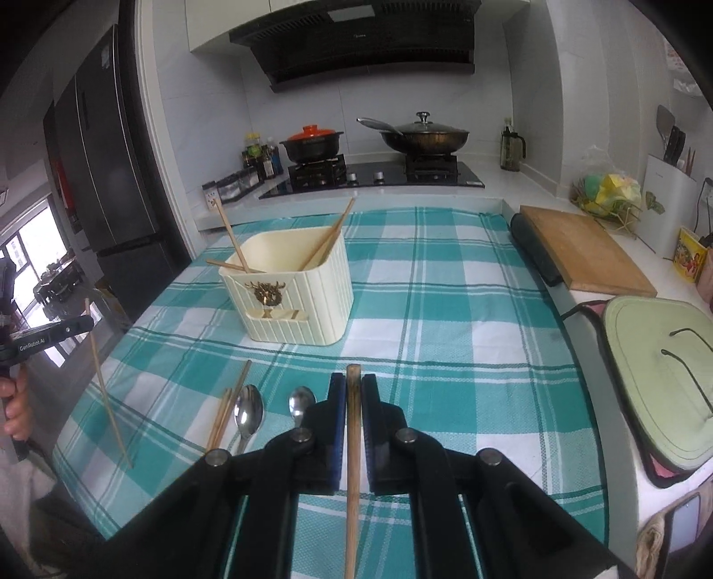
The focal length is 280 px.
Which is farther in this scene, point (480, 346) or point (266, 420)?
point (480, 346)

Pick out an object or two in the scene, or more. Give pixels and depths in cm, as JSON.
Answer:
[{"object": "spoons", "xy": [249, 412], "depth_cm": 29.0}, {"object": "holder", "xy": [289, 289], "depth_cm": 32.4}, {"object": "cloth", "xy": [445, 311], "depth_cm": 39.8}]

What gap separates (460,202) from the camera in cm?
66.0

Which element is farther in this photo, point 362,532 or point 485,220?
point 485,220

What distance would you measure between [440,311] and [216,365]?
35.4 centimetres

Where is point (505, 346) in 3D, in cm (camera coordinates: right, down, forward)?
(20.8, 5.2, 32.8)

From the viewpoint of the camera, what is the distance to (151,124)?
560 millimetres

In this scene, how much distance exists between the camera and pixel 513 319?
361 millimetres

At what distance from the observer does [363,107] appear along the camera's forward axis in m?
0.98

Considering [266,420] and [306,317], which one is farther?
[306,317]

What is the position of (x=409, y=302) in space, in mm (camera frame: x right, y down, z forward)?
(91, -9, 427)

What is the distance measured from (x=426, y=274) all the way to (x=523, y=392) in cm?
27.4

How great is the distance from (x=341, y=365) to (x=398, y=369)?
73mm

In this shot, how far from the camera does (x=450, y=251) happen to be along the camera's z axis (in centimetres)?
53.2

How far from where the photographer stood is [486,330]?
1.169 feet

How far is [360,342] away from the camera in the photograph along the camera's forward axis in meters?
0.38

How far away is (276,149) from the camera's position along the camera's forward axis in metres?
1.14

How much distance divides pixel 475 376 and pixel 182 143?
1104 mm
